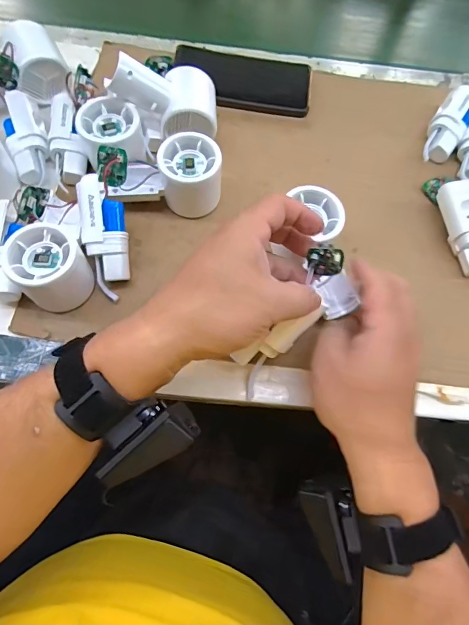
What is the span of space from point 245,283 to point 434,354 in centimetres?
23.3

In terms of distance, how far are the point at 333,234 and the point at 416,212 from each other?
13.9 centimetres

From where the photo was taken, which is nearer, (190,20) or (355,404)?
(355,404)

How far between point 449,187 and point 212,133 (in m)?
0.244

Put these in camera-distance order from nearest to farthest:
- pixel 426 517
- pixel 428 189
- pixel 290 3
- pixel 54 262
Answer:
pixel 426 517
pixel 54 262
pixel 428 189
pixel 290 3

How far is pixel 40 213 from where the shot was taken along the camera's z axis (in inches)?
14.17

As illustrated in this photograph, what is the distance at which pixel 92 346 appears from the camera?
242 millimetres

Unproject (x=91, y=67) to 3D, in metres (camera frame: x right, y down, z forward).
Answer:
(-0.173, -0.297, 0.474)

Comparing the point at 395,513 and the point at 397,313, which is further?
the point at 397,313

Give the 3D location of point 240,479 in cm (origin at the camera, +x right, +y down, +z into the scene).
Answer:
(0.6, 17.4, 40.7)

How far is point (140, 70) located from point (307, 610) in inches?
21.20

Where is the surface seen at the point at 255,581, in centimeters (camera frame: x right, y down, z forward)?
(2.1, 26.1, 38.0)

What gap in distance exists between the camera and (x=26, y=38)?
403mm

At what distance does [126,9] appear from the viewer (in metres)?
0.842

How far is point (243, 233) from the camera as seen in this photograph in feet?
0.797

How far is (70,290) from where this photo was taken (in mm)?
346

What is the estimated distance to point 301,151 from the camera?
17.12 inches

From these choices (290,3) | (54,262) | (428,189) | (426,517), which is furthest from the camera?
(290,3)

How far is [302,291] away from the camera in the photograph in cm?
25.9

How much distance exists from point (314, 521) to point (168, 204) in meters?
0.310

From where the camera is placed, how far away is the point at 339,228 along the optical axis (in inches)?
13.39

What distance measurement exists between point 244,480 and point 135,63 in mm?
417

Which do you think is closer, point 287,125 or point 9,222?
point 9,222
